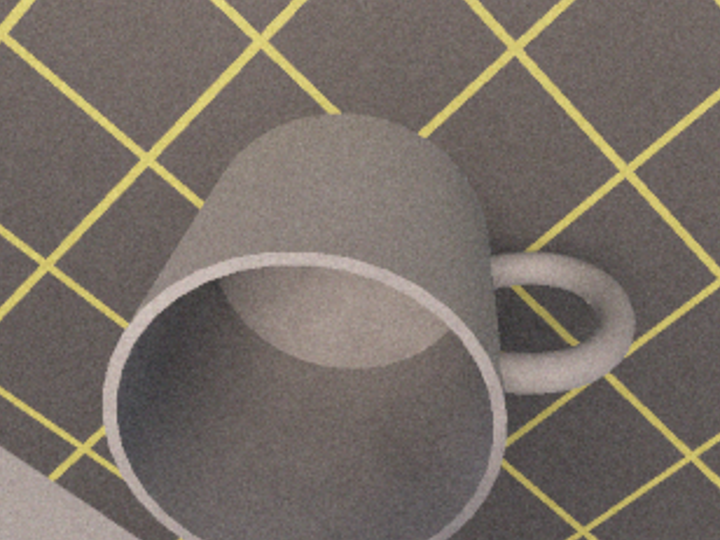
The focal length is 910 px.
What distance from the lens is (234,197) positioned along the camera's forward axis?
231 millimetres

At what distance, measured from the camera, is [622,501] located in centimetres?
33.3

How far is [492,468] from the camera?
210mm

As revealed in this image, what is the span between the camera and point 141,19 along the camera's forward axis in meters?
0.269

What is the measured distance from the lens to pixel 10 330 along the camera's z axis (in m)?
0.320

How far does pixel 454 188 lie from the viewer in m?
0.260

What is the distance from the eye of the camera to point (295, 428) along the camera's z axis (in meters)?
0.278

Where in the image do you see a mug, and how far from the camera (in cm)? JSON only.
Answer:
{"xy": [335, 365], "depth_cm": 31.1}
